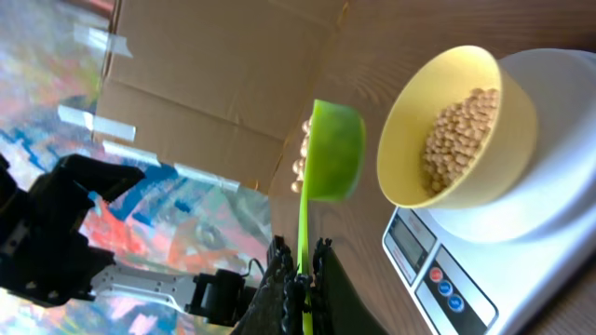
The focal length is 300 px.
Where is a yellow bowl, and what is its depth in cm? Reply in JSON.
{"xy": [464, 69], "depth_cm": 22.1}
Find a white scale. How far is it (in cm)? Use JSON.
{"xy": [485, 259], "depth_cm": 20.6}
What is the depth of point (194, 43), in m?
0.886
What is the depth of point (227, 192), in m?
1.097
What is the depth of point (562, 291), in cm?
17.8
